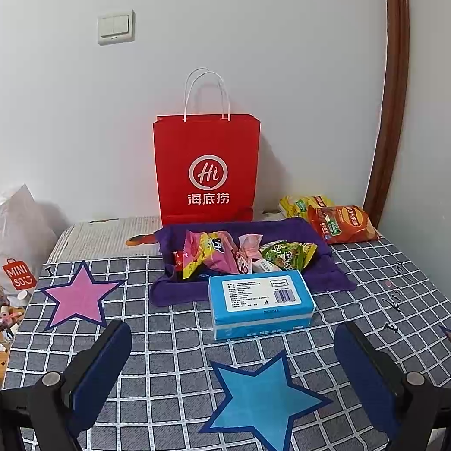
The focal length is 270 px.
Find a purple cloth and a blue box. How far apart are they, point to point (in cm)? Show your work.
Purple cloth: at (322, 276), depth ≈ 47.5 cm
Blue box: at (253, 303), depth ≈ 38.1 cm
Difference across the image ≈ 14.1 cm
Depth difference = 47.5 − 38.1 = 9.4 cm
Straight-line distance = √(difference across the image² + depth difference²) = √(14.1² + 9.4²) = 16.9 cm
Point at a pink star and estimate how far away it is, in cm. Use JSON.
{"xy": [80, 297], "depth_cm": 43.6}
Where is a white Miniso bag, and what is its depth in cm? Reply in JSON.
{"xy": [15, 237], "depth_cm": 48.0}
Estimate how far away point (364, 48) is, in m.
0.54
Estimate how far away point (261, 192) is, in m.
0.75
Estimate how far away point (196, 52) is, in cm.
49.2
